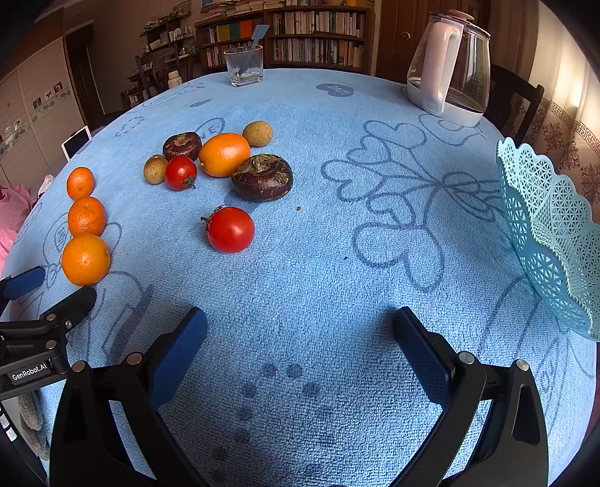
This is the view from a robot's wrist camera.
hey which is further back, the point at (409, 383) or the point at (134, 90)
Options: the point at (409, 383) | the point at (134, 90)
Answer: the point at (134, 90)
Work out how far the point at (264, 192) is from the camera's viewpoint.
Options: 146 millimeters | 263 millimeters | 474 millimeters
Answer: 146 millimeters
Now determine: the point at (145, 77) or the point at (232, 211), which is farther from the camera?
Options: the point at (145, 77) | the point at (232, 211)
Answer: the point at (145, 77)
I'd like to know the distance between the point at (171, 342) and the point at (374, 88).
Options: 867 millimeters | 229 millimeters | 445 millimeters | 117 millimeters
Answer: 445 millimeters
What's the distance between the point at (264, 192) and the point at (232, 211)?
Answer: 31 millimeters.
